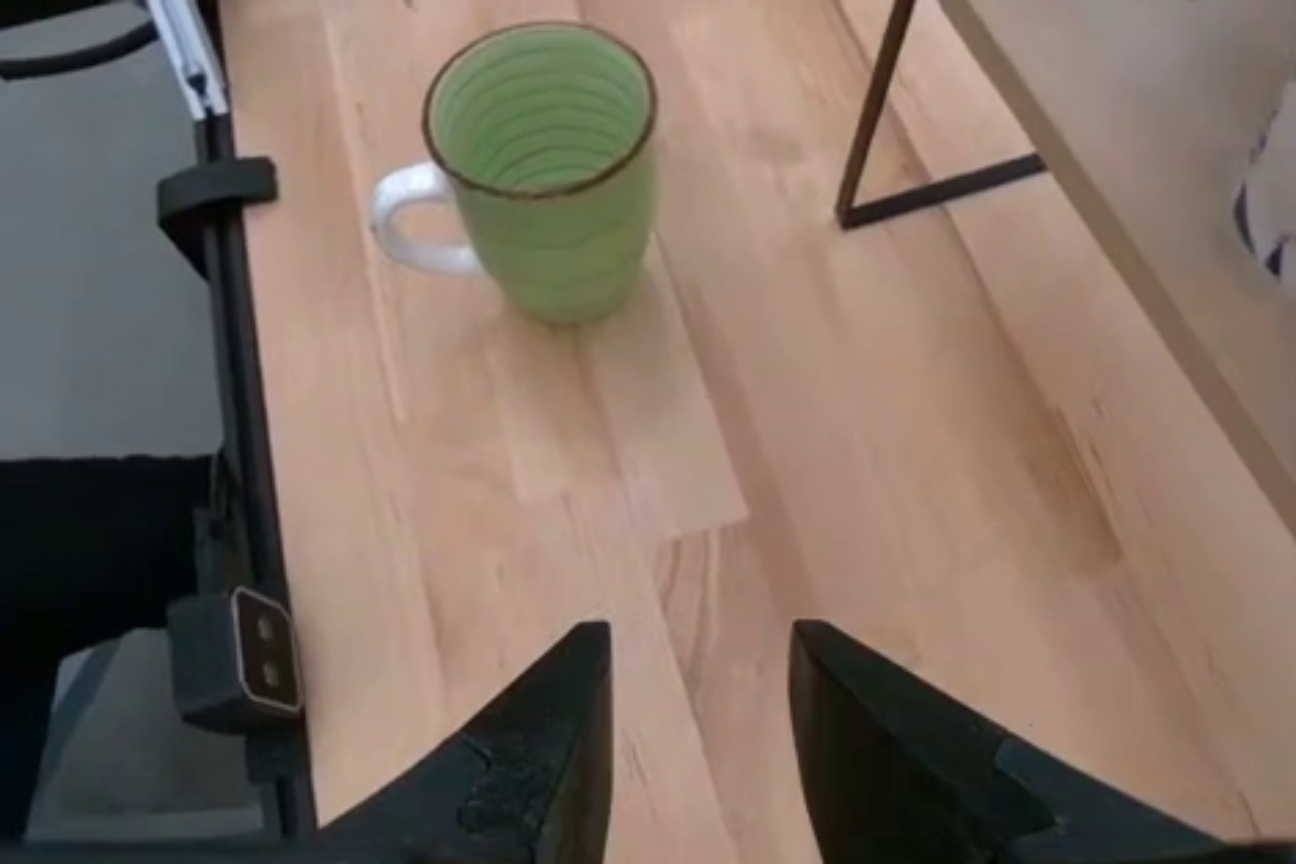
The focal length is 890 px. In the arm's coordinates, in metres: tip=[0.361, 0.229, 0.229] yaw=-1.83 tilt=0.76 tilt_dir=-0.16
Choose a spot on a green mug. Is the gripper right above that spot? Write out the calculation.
Green mug: pixel (543, 152)
Spot straight below the gripper: (714, 800)
Offset right in the picture ≈ -0.065 m
Offset up in the picture ≈ 0.259 m
Picture right, in the arm's axes = (cos(yaw), sin(yaw)) = (cos(-1.83), sin(-1.83)) = (-0.256, -0.967)
Picture up, in the arm's axes = (-sin(yaw), cos(yaw)) = (0.967, -0.256)
Move = offset right × picture right + offset up × picture up = -0.065 × (-0.256, -0.967) + 0.259 × (0.967, -0.256) = (0.267, -0.003) m
Goal = tip + move = (0.361, 0.229) + (0.267, -0.003) = (0.628, 0.226) m
Distance to move = √(0.267² + (-0.003)²) = 0.267 m
Lined up (within 0.02 m)? 0.267 ≥ 0.02, so no
